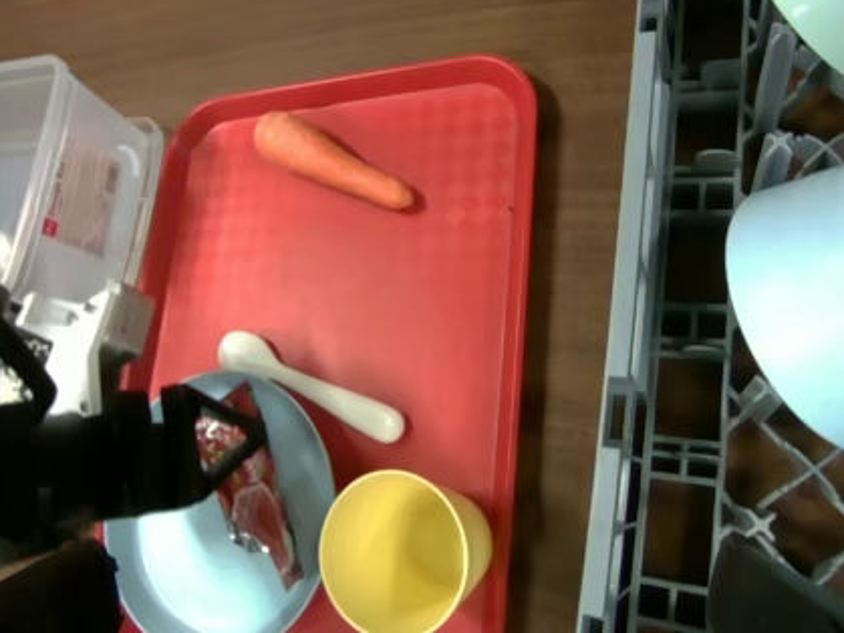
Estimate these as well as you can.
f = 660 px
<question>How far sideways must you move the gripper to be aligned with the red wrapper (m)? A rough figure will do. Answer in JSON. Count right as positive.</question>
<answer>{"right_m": -0.10}</answer>
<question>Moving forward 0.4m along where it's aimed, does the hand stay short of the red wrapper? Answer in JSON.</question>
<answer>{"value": false}</answer>
